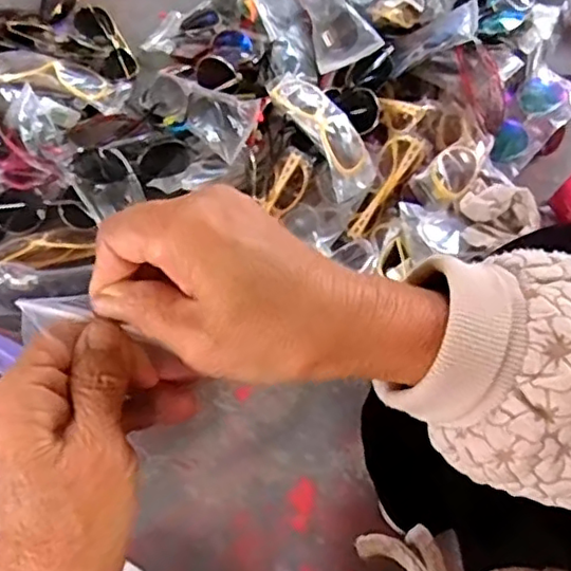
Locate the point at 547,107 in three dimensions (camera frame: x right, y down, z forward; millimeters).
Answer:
(347, -236, 835)

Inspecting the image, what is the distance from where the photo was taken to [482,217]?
76.8cm

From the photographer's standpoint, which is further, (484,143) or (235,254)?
(484,143)

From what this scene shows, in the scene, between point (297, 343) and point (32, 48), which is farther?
point (32, 48)

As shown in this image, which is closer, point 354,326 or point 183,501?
point 354,326

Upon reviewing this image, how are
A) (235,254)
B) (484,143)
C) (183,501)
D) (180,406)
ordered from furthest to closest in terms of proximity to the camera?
1. (484,143)
2. (183,501)
3. (180,406)
4. (235,254)

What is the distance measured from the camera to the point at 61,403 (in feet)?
0.803

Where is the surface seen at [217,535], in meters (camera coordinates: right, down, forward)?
(-0.072, 0.263, 0.695)

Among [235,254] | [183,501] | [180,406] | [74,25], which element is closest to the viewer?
[235,254]

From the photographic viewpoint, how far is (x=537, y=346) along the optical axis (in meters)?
0.236

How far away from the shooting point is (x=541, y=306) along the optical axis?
24.0 cm

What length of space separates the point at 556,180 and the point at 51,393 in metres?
0.770

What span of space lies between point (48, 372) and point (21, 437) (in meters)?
0.025

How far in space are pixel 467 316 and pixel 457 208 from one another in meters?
0.577

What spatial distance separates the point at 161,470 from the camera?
709 mm

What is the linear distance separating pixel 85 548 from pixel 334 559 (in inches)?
20.45

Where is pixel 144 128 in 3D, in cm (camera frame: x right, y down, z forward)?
(-18.6, -20.7, 84.3)

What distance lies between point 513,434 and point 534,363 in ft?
0.088

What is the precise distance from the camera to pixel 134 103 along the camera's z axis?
82.2 cm

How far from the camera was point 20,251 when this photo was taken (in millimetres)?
760

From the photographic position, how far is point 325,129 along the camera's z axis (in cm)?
74.2

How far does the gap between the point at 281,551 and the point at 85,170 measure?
482mm

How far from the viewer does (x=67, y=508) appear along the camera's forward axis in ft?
0.736
